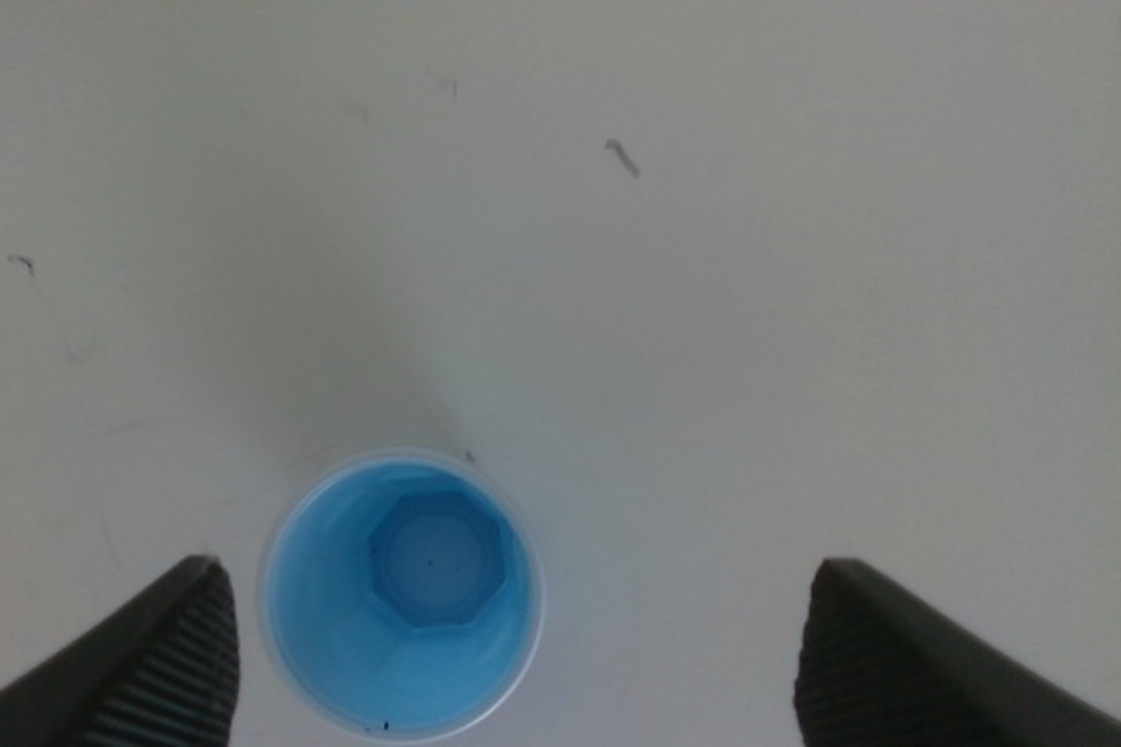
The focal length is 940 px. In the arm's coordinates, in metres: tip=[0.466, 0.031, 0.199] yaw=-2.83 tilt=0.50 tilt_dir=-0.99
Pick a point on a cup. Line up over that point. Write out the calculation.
Cup: pixel (403, 592)
Spot straight below the gripper: (573, 540)
Offset right in the picture ≈ -0.056 m
Offset up in the picture ≈ -0.018 m
Picture right, in the arm's axes = (cos(yaw), sin(yaw)) = (cos(-2.83), sin(-2.83)) = (-0.952, -0.307)
Picture up, in the arm's axes = (-sin(yaw), cos(yaw)) = (0.307, -0.952)
Move = offset right × picture right + offset up × picture up = -0.056 × (-0.952, -0.307) + (-0.018) × (0.307, -0.952) = (0.048, 0.034) m
New position = tip + move = (0.466, 0.031) + (0.048, 0.034) = (0.514, 0.065) m
Length of the move = √(0.048² + 0.034²) = 0.059 m
Lined up before the move (within 0.02 m)? 0.059 ≥ 0.02, so no
